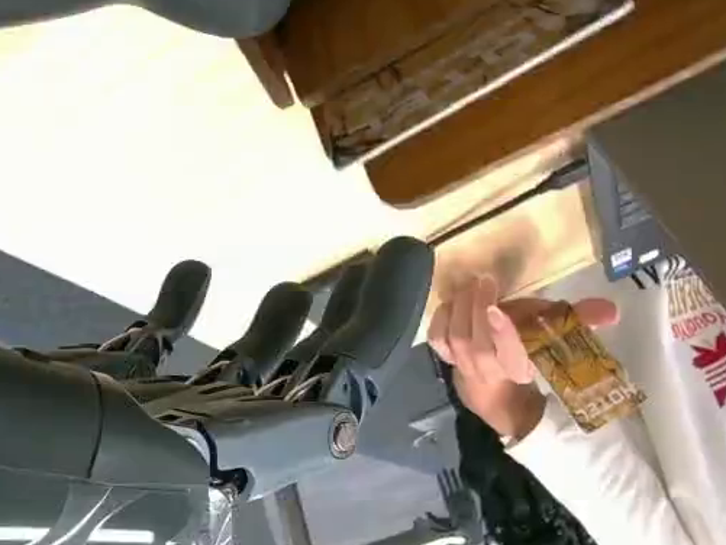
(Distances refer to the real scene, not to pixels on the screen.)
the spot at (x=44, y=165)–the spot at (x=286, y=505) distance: 1700 millimetres
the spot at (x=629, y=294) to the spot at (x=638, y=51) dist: 738 millimetres
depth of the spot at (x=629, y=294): 828 millimetres
